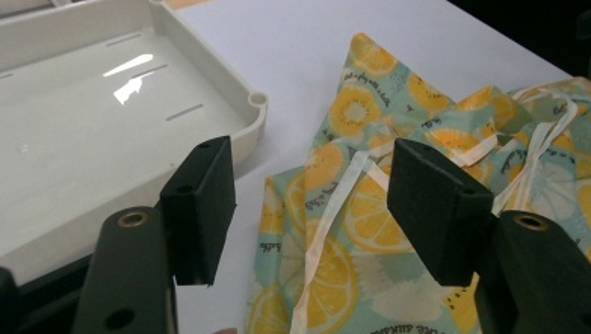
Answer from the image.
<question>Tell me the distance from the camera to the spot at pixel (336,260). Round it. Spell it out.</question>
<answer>fifteen centimetres</answer>
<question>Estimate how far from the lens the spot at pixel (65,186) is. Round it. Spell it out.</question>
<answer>twenty-three centimetres</answer>
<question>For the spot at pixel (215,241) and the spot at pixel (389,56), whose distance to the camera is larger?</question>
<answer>the spot at pixel (389,56)</answer>
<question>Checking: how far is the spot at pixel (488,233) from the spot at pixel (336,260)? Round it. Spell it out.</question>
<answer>eight centimetres</answer>
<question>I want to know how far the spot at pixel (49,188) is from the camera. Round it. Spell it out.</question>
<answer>twenty-three centimetres</answer>
